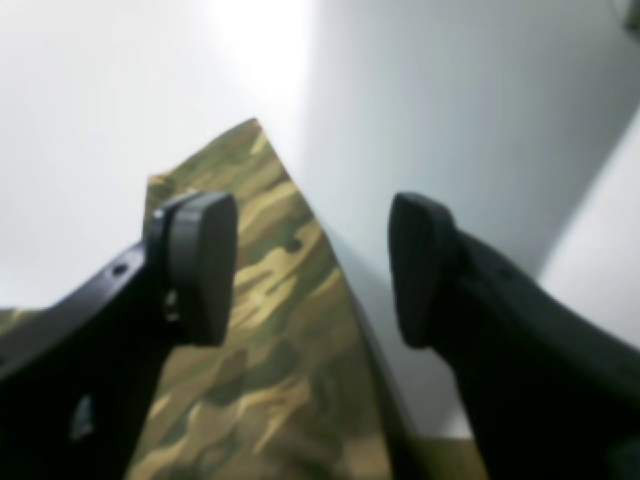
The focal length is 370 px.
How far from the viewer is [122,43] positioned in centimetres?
31.5

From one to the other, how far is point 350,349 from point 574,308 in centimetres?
9.4

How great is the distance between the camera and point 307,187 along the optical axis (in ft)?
0.69

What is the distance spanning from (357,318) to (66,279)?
19.3 centimetres

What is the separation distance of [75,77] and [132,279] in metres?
0.34

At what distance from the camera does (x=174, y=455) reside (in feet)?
0.56

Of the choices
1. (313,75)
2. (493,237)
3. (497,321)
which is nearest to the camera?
(497,321)

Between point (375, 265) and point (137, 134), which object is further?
point (137, 134)

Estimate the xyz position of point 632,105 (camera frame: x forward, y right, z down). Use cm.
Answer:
(17.7, 14.9, -6.4)

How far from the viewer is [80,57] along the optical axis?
327 mm

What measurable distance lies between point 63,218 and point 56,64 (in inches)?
7.12

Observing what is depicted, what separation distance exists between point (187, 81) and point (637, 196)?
11.08 inches

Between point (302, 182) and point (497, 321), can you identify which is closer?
point (497, 321)

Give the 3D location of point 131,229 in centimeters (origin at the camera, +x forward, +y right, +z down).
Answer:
(23.4, -12.3, -0.7)

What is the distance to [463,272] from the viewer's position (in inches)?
3.02

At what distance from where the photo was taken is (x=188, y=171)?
9.37 inches

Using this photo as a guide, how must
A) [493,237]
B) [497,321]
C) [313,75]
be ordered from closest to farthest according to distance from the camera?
[497,321] → [493,237] → [313,75]

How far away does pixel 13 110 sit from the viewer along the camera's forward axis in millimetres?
328

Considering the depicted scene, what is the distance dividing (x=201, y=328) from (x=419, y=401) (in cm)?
10.8

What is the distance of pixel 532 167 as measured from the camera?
0.587ft

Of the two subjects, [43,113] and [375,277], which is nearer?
[375,277]

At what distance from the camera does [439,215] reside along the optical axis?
0.08m

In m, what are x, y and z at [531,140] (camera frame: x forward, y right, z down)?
(0.184, 0.105, -0.049)
